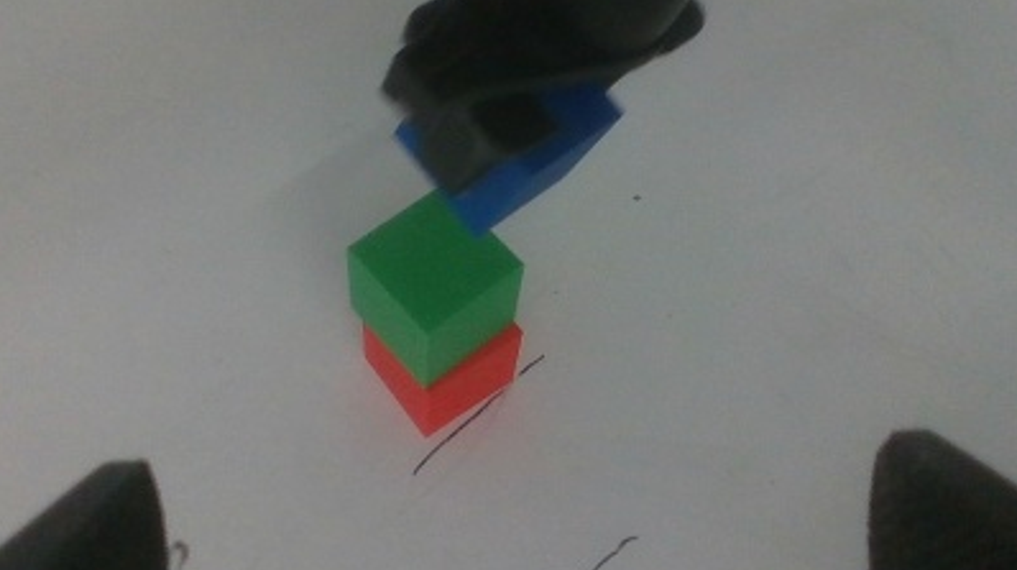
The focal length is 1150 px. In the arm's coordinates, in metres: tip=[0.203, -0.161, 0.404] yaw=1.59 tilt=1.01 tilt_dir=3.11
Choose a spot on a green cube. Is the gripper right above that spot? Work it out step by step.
Green cube: at (433, 274)
Going straight down, the gripper lands: below the picture
Gap right in the picture ~ -0.012 m
Gap up in the picture ~ 0.196 m
Picture right, in the arm's axes = (cos(yaw), sin(yaw)) = (cos(1.59), sin(1.59)) = (-0.019, 1.000)
Picture up, in the arm's axes = (-sin(yaw), cos(yaw)) = (-1.000, -0.019)
Move = gap right * picture right + gap up * picture up = -0.012 * (-0.019, 1.000) + 0.196 * (-1.000, -0.019) = (-0.196, -0.016) m
Goal = tip + move = (0.203, -0.161) + (-0.196, -0.016) = (0.007, -0.177) m
Distance to move = sqrt((-0.196)**2 + (-0.016)**2) = 0.197 m
Lined up (within 0.02 m)? 0.197 >= 0.02, so no
